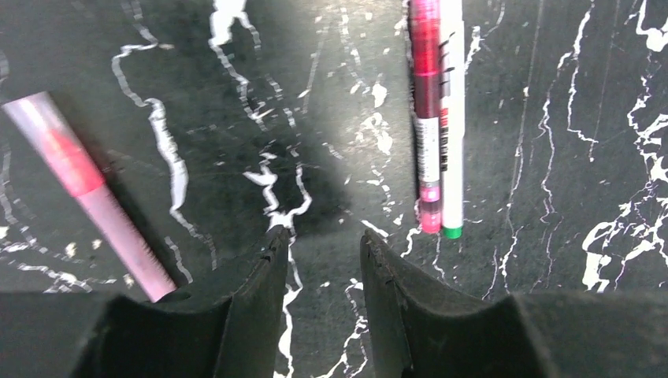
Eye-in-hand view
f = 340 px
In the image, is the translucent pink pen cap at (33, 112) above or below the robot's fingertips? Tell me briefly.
In the image, the translucent pink pen cap at (33, 112) is above the robot's fingertips.
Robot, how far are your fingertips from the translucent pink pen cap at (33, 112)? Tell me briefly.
Roughly 11.8 centimetres.
